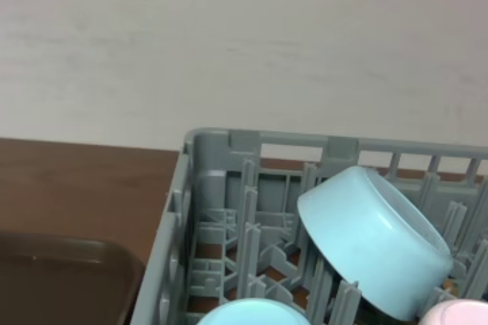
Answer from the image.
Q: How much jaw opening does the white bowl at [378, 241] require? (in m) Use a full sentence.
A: From the image, the width of the white bowl at [378, 241] is estimated at 0.101 m.
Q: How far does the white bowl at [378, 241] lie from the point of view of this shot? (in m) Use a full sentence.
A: The image puts the white bowl at [378, 241] at a depth of 0.272 m.
